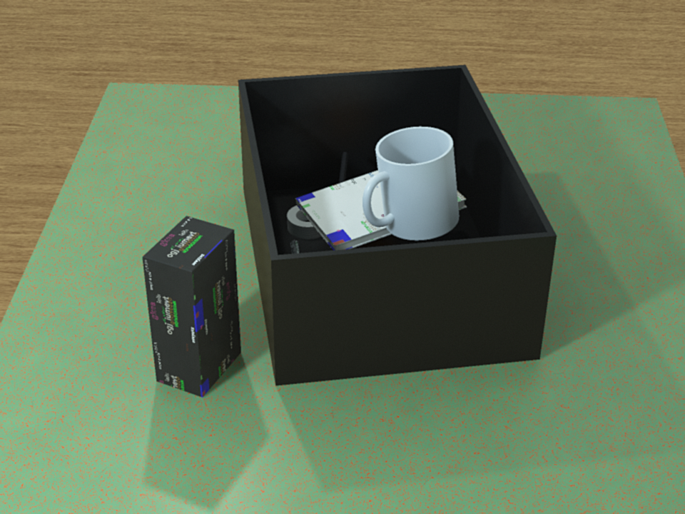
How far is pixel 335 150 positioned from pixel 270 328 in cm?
37.1

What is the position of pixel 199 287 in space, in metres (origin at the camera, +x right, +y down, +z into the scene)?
(-0.146, 0.031, 1.201)

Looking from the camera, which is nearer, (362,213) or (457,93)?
(362,213)

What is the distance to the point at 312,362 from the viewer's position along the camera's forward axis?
128.2 cm

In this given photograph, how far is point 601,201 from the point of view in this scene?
1.60 metres

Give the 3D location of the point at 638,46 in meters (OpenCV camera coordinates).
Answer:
(0.874, -0.619, 3.477)

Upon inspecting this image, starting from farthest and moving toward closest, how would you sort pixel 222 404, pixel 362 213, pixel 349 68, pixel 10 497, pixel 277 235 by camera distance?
1. pixel 349 68
2. pixel 277 235
3. pixel 362 213
4. pixel 222 404
5. pixel 10 497

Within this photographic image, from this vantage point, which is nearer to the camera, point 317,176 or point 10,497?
point 10,497

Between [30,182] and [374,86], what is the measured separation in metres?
1.53

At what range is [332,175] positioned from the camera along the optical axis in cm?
161.3

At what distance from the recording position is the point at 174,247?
1.21 metres

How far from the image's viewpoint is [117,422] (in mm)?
1246

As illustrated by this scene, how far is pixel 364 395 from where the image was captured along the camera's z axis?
4.204ft

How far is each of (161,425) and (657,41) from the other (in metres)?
2.66

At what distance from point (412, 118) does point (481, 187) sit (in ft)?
0.51

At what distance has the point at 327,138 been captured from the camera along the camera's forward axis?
1.58 metres

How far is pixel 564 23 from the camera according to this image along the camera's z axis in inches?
141.87

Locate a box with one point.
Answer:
[193, 305]
